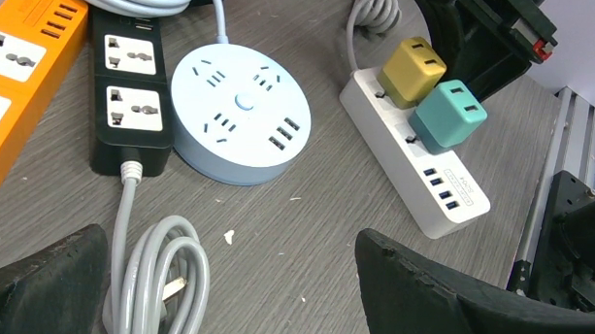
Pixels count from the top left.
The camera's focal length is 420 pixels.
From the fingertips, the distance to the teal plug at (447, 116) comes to 251 mm.
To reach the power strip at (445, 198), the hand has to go right.
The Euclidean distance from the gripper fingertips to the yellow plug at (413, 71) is 258 mm.
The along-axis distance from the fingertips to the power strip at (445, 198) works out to 119 mm.
